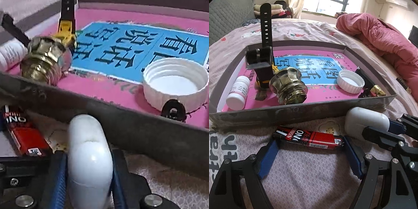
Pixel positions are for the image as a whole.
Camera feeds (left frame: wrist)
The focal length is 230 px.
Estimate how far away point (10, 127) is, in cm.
17.4
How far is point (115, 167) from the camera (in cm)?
10.4
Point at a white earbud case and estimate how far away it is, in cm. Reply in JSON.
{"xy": [90, 172], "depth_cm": 9.9}
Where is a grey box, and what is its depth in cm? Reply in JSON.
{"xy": [167, 135], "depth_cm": 11.6}
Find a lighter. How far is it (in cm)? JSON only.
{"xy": [26, 137], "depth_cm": 16.3}
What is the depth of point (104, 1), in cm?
34.4
